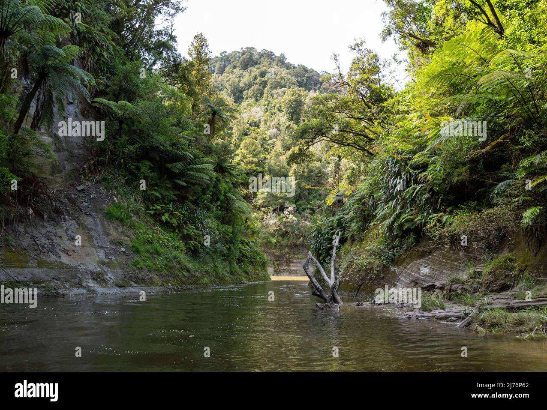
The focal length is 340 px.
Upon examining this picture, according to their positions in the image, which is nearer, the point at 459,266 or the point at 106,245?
the point at 459,266

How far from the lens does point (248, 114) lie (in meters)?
72.3

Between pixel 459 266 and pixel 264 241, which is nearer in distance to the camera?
pixel 459 266

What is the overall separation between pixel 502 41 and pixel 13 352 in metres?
11.8

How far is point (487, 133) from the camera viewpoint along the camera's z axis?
28.3 feet

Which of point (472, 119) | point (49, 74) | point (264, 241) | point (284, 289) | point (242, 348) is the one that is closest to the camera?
point (242, 348)

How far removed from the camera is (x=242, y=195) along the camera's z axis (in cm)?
2633

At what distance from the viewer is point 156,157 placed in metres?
15.9

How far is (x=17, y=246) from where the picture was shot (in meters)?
9.69

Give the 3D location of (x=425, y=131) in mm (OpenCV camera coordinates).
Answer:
(5025, -2447, 11455)

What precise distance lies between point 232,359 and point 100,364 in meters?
1.32

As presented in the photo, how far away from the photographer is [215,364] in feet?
11.5

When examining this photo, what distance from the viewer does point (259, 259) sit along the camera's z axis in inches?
996

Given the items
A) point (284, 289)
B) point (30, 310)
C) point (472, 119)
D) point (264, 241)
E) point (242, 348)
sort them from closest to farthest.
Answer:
point (242, 348) → point (30, 310) → point (472, 119) → point (284, 289) → point (264, 241)

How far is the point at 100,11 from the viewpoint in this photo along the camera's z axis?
15.1m

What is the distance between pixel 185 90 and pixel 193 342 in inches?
839

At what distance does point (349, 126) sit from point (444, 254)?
36.7ft

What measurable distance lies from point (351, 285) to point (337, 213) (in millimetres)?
6055

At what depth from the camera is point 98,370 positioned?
3146 mm

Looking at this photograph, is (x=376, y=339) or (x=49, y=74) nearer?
(x=376, y=339)

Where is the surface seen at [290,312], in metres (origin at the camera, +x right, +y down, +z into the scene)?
(0.40, 2.57, 8.26)

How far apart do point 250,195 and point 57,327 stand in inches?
1059
